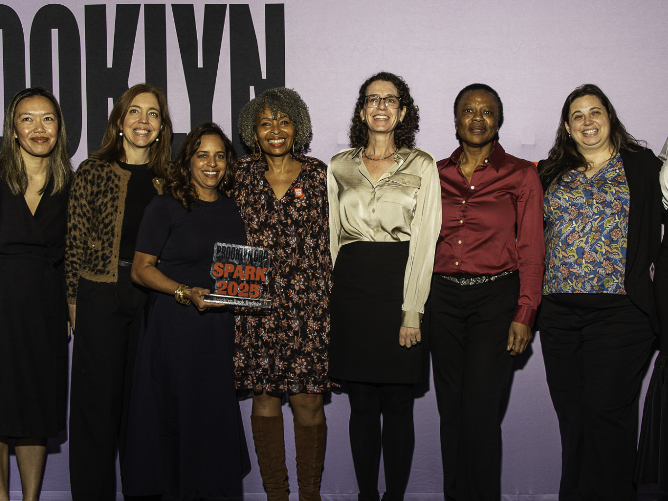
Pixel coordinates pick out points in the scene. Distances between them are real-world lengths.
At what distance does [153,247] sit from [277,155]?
0.68 metres

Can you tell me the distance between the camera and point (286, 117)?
3.15 metres

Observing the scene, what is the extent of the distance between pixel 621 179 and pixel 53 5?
9.83 feet

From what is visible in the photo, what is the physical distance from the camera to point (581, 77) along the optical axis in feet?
11.8

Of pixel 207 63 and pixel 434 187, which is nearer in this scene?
pixel 434 187

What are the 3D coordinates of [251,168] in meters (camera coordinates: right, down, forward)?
(-0.37, -0.37, 3.14)

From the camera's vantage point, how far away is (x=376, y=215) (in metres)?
3.02

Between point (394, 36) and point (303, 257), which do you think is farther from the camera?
point (394, 36)

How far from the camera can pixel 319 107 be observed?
12.0 feet

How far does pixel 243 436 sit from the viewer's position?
122 inches

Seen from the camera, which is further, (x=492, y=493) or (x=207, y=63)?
(x=207, y=63)

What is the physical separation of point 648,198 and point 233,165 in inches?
70.8

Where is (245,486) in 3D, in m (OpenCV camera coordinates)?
(-0.46, 1.24, 3.68)

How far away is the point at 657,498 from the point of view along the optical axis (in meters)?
3.58

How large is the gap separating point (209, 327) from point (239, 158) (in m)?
0.86

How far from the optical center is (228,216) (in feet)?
9.95

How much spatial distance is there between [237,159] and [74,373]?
122 cm

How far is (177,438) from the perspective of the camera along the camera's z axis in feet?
9.93

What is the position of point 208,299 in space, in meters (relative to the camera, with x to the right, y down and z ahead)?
(-0.52, 0.20, 2.89)

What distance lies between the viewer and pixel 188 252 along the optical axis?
295cm

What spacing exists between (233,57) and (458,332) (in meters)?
1.86
